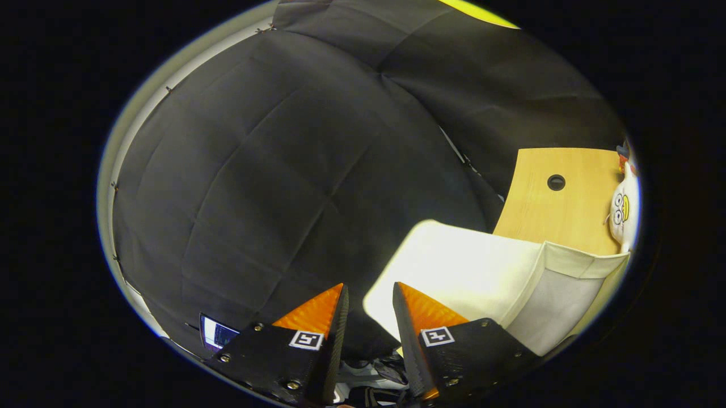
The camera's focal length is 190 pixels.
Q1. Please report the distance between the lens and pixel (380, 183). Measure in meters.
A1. 0.631 m

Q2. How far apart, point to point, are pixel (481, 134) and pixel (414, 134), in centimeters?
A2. 28.0 cm

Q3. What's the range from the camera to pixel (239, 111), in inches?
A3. 15.9 in

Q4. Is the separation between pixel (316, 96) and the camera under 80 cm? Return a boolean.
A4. true

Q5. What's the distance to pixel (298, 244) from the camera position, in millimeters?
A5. 564 mm

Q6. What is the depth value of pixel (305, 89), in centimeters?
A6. 48.2 cm

